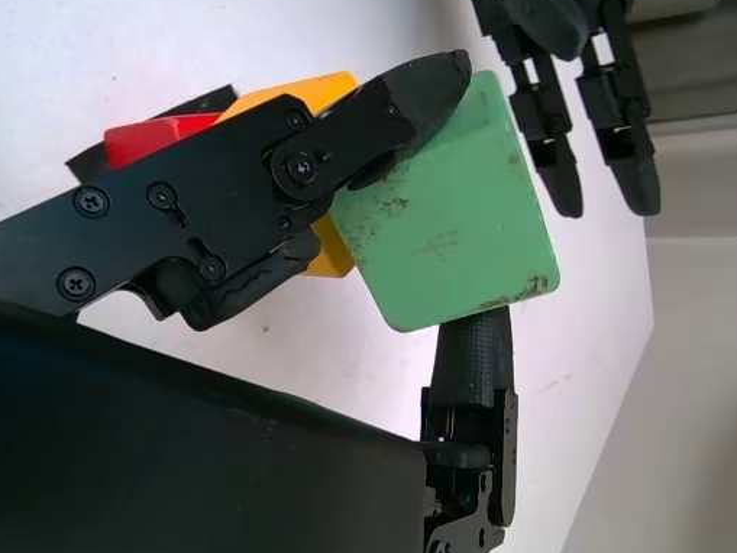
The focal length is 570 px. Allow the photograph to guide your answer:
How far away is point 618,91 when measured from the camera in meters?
0.282

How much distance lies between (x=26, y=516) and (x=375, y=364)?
0.312 metres

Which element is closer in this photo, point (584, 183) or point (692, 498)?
point (584, 183)

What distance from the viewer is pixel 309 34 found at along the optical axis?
297mm

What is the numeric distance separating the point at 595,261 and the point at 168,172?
682 millimetres

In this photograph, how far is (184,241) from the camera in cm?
8.1

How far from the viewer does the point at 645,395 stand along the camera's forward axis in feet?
3.461

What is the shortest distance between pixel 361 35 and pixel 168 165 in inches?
10.86

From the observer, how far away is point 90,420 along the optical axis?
5.5 cm

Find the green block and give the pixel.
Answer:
[451, 225]

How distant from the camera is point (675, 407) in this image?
3.400 feet

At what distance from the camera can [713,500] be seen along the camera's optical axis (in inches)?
35.33

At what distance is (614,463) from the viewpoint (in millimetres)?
912

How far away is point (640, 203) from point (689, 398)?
3.030ft

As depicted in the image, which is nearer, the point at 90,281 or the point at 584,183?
the point at 90,281

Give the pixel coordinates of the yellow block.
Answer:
(326, 252)

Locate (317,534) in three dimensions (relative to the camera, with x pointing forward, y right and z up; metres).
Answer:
(0.074, -0.007, -0.034)

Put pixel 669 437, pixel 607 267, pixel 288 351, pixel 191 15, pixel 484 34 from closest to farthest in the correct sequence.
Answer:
1. pixel 191 15
2. pixel 288 351
3. pixel 484 34
4. pixel 607 267
5. pixel 669 437

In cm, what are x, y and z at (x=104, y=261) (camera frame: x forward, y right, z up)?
(7.4, -3.4, 0.2)
